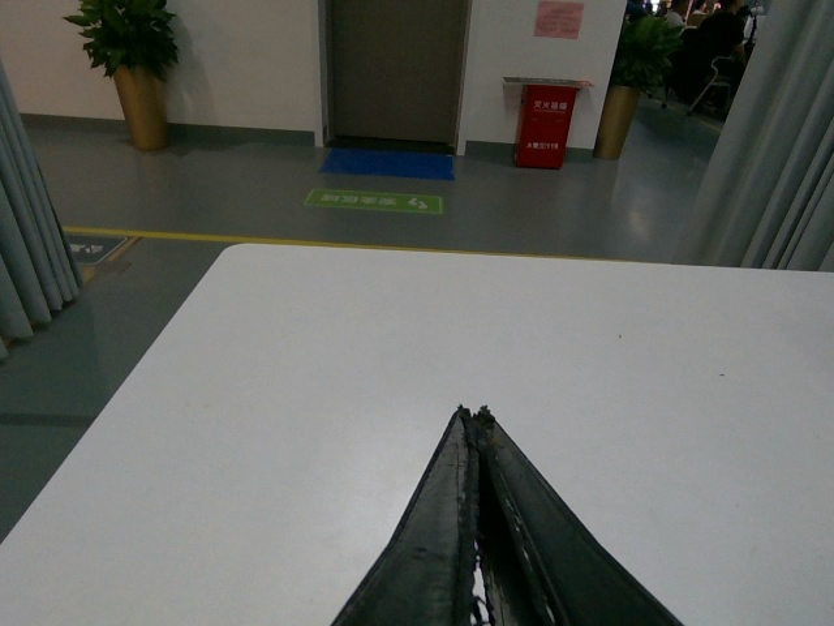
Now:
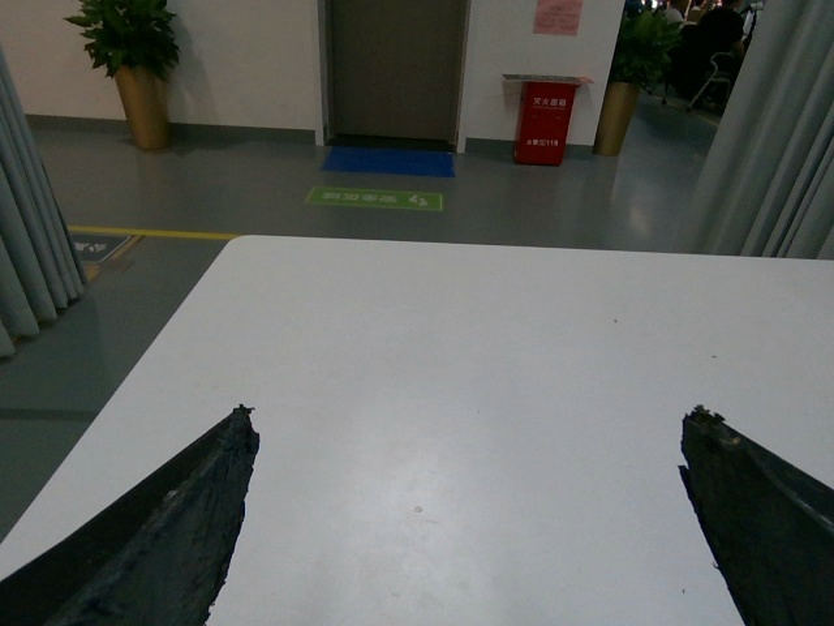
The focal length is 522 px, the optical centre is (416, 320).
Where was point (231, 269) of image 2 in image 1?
[226, 279]
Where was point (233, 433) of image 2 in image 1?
on the gripper
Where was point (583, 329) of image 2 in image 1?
[585, 344]
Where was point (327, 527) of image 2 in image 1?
[321, 560]
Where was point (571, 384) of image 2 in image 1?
[574, 403]
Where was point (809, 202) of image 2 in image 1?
[812, 211]
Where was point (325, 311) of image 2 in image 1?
[321, 324]
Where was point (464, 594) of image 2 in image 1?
out of view
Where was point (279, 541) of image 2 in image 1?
[271, 576]
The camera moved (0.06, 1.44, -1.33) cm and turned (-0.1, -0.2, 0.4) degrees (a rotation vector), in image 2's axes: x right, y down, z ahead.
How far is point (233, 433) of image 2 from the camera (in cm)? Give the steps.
Match in image 1: it moves with the camera, so can't triangulate
Depth by eye ≈ 9.0 cm
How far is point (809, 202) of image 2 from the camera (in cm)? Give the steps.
Match in image 1: (812, 211)
Lens distortion: small
Without the rotation = (812, 211) rotated by (0.1, 0.2, -0.4) degrees = (814, 207)
Disparity in x = 814 − 809 = 5 px, too small to triangulate
Depth by eye ≈ 120.8 cm
